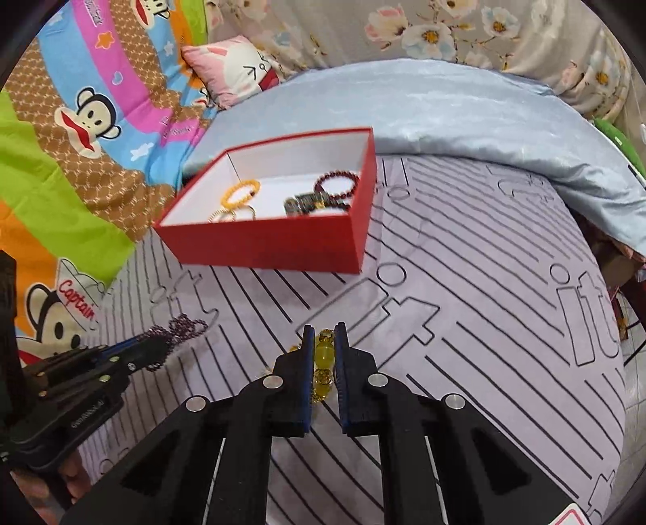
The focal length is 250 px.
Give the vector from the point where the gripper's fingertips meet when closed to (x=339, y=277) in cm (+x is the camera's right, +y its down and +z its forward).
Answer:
(1.2, -3.1, 8.8)

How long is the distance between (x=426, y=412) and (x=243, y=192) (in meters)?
0.367

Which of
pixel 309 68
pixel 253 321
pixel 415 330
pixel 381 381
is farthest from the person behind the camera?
pixel 309 68

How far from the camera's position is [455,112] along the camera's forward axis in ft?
1.166

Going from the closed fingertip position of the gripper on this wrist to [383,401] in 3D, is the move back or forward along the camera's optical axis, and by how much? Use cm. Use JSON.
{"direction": "back", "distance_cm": 6.2}

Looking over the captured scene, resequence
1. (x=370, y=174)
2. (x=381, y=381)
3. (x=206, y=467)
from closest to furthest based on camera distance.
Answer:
(x=206, y=467), (x=381, y=381), (x=370, y=174)

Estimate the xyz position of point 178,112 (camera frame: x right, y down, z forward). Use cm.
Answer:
(-44.6, -48.7, 55.4)

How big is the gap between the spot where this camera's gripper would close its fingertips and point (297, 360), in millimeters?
40

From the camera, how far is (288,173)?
35.0 cm

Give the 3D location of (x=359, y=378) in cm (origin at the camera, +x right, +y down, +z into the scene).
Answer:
(1.2, 3.6, 7.9)

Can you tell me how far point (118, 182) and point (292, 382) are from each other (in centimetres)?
55.7

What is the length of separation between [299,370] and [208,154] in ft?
1.589

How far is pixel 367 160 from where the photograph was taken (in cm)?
23.2

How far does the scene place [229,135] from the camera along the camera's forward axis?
0.472 metres

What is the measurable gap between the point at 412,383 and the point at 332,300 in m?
0.092

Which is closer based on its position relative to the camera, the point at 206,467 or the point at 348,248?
the point at 206,467

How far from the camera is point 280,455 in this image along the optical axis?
137mm

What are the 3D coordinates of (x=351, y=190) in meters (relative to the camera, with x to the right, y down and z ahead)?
(0.033, -0.097, 0.289)

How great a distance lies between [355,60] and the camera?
2.531 feet

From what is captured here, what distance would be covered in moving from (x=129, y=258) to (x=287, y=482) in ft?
1.307

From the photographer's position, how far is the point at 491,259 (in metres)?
0.192

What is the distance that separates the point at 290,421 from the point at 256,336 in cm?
14.6

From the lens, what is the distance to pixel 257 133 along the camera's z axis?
1.400 feet

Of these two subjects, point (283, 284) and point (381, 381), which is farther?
point (283, 284)

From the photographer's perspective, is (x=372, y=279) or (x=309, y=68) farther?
(x=309, y=68)

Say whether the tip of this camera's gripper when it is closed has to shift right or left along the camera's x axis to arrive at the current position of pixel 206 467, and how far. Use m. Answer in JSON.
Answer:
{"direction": "left", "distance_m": 0.034}

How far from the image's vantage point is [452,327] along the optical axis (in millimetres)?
167
